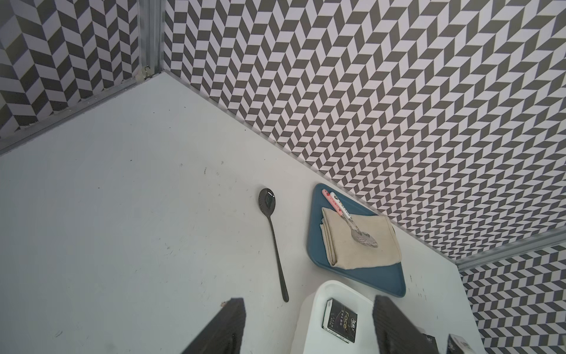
- TCP delta to the small black tissue packet at (340,319): 83 mm right, then 285 mm down, then 162 mm forward
- L/R of the black spoon at (266,199) w.r.t. gripper: left
- TCP to the tan cloth at (348,255) along tool axis: 286 mm
- the tan cloth at (348,255) lateral side relative to the gripper: right
- the black spoon at (266,199) ahead of fingertips along the gripper's pointing direction: 311 mm
